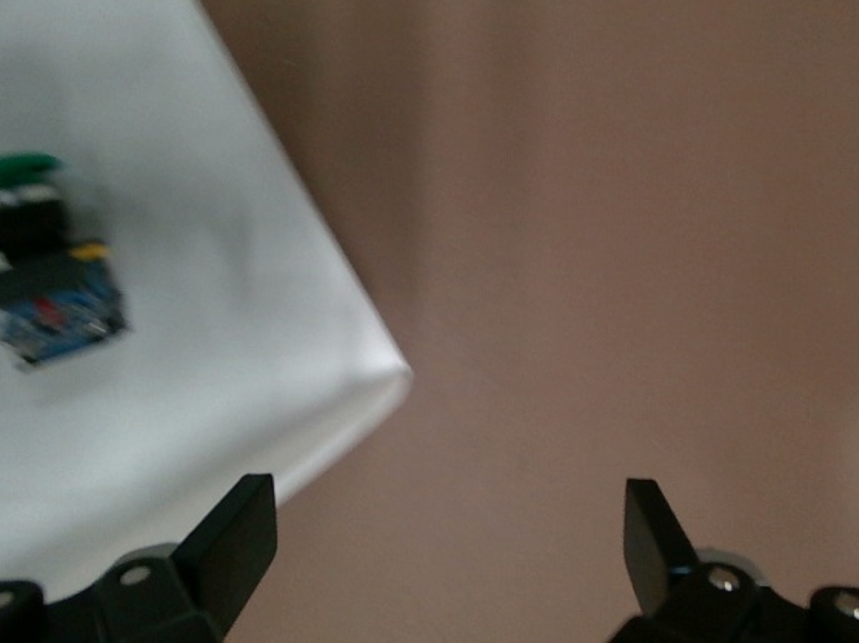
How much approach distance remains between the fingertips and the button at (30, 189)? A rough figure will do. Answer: 10 cm.
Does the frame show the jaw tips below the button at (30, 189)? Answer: Yes.
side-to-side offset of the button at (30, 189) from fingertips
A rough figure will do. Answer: Maybe 18 cm to the left.
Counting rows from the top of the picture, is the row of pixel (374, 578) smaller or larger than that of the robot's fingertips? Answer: The row number is larger for pixel (374, 578).
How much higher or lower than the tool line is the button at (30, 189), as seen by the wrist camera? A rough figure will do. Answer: Estimate: 9 cm up.
